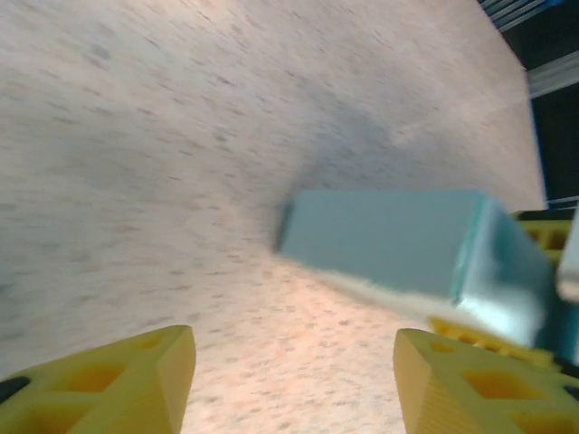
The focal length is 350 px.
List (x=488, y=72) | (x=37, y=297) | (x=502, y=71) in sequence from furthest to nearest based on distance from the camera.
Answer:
(x=502, y=71) → (x=488, y=72) → (x=37, y=297)

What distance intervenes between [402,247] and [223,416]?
112 mm

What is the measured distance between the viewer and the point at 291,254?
185 mm

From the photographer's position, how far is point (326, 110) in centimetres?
25.2

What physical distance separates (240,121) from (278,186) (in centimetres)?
4.3

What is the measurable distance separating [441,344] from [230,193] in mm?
131

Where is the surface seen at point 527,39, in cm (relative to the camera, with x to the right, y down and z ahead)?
(43.3, -32.2, 63.3)

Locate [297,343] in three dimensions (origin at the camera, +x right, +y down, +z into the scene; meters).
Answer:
(0.004, 0.071, 0.196)

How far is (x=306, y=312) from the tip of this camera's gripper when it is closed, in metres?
0.114

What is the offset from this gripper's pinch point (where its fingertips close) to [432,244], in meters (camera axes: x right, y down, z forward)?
(0.048, -0.025, 0.029)

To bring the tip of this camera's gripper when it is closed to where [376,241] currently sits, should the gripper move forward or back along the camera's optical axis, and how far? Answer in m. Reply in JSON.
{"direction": "forward", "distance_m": 0.049}

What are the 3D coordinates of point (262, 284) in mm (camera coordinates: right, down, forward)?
(-14, 36, 188)

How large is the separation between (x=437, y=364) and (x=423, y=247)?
60 millimetres

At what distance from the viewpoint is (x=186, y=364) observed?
3.50 inches

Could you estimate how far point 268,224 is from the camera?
0.650ft

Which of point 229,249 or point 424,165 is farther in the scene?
point 424,165

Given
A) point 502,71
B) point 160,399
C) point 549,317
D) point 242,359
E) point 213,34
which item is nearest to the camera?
point 160,399

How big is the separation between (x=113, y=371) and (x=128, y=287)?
0.261 feet

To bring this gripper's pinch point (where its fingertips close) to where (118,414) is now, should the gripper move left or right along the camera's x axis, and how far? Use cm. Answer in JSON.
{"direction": "left", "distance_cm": 2.9}

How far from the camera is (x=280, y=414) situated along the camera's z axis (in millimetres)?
180

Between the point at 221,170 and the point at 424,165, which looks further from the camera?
the point at 424,165

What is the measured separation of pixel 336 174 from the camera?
0.246 metres

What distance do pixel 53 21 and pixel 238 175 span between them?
0.102 metres

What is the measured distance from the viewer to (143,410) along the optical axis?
65 millimetres

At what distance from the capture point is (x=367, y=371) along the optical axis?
0.231 meters

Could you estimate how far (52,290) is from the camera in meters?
0.127

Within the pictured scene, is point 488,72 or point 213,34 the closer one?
point 213,34
